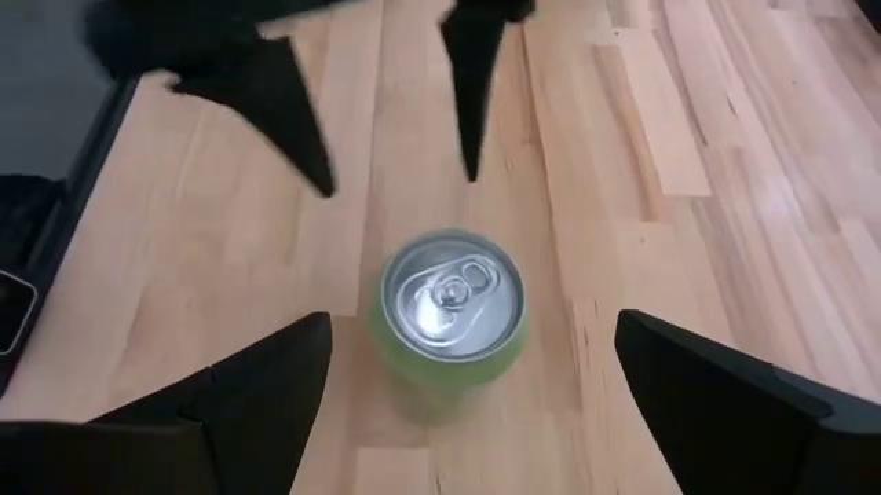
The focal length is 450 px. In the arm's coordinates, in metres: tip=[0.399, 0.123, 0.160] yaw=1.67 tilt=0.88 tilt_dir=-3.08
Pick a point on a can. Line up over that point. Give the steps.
Can: at (448, 315)
Where the gripper would land: (439, 429)
Offset right in the picture ≈ -0.005 m, after correcting for the viewing angle (in raw pixels, the point is right of the landing spot)
Offset up in the picture ≈ 0.024 m
Picture right, in the arm's axes = (cos(yaw), sin(yaw)) = (cos(1.67), sin(1.67)) = (-0.099, 0.995)
Picture up, in the arm's axes = (-sin(yaw), cos(yaw)) = (-0.995, -0.099)
Move = offset right × picture right + offset up × picture up = -0.005 × (-0.099, 0.995) + 0.024 × (-0.995, -0.099) = (-0.023, -0.007) m
New position = tip + move = (0.399, 0.123) + (-0.023, -0.007) = (0.376, 0.116) m
Distance to move = √((-0.023)² + (-0.007)²) = 0.024 m
Lined up already (within 0.02 m)? 0.024 ≥ 0.02, so no
